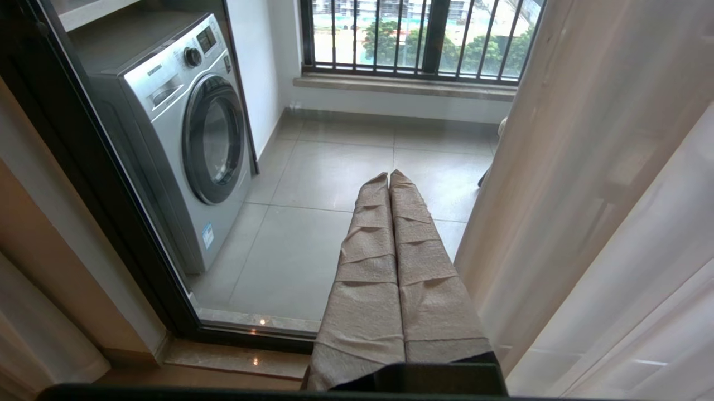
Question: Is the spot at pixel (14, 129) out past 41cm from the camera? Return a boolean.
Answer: True

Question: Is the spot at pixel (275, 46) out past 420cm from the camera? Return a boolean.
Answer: False

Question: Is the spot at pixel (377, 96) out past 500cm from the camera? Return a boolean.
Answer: False

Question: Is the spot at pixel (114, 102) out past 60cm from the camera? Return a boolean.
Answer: True

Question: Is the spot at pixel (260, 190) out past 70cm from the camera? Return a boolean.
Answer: True

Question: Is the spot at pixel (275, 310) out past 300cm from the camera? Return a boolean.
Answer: False

